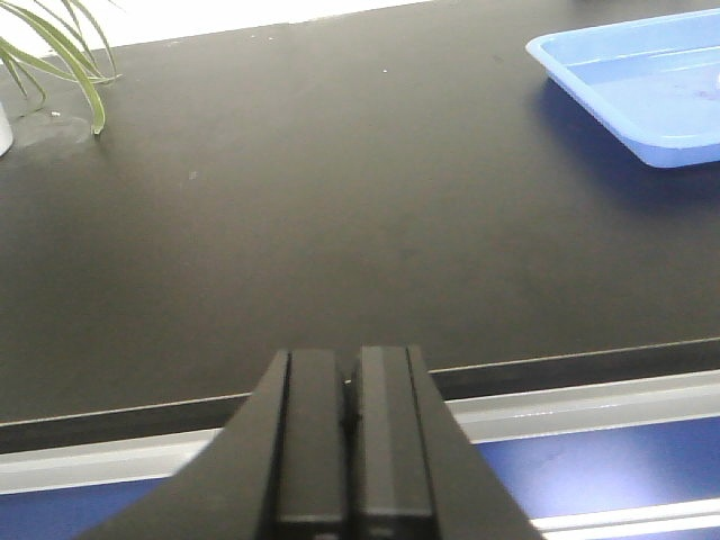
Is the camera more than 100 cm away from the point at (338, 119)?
no
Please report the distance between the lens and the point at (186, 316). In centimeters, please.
33.3 cm or so.
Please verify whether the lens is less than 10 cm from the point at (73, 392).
no
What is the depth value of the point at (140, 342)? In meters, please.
That's 0.322 m.
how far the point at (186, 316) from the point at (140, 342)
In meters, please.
Straight line: 0.029 m.
